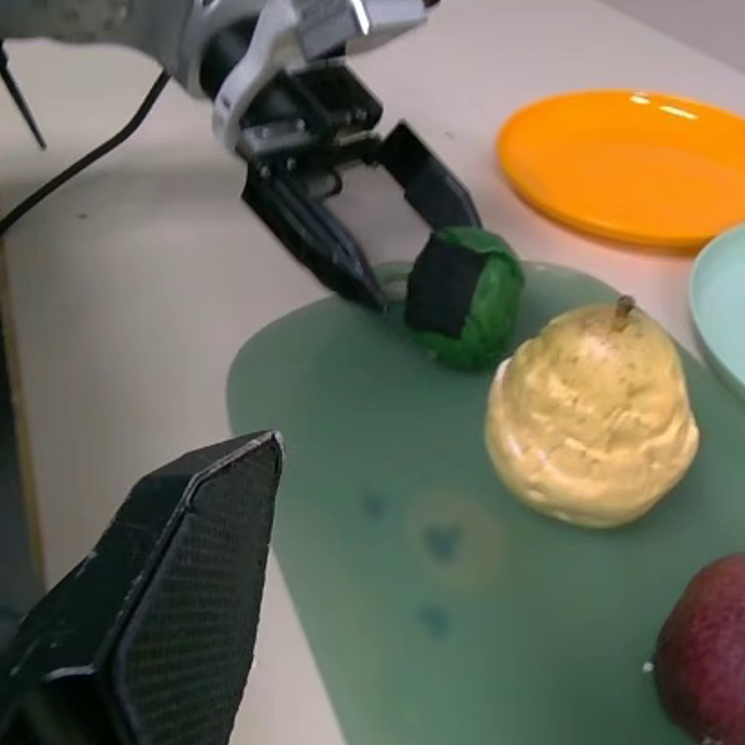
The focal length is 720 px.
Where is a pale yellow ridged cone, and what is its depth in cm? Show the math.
Position in the image: (592, 434)
Edge pixels: (512, 489), (675, 349)
Apparent size = sqrt((675 - 512)^2 + (489 - 349)^2) = 215 px
Real size ≈ 7.2 cm
Depth = focal length * real size / apparent size = 720 * 7.2 / 215 = 24.1 cm
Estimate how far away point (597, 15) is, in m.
0.734
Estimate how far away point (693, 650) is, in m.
0.196
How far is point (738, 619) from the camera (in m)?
0.193
